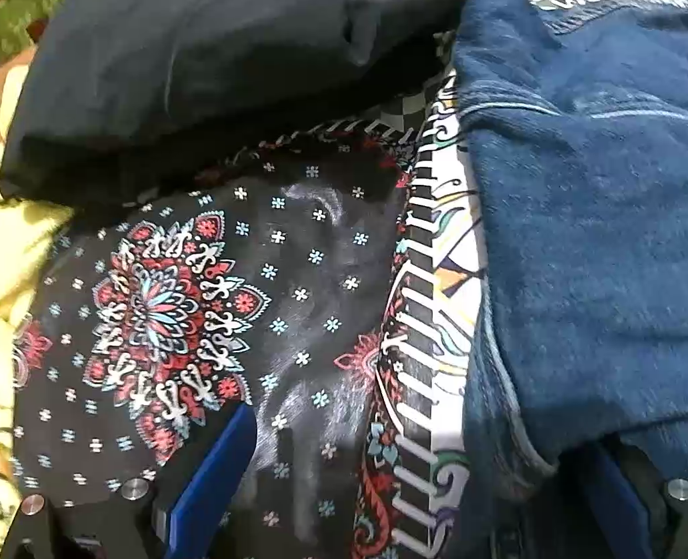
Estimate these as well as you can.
Q1. Find a black garment. Give the pixel, then the depth in centimeters. Answer in JSON.
A1. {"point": [194, 31], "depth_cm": 12}

Q2. From this vantage point, how far off is the point at (x=174, y=45)? Give it in centimeters. Round it. Answer in JSON.
A2. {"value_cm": 13}

Q3. Give an estimate of the distance between the point at (x=119, y=95) and the point at (x=283, y=85). Give it in centimeters. Round it. Answer in JSON.
A3. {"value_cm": 7}

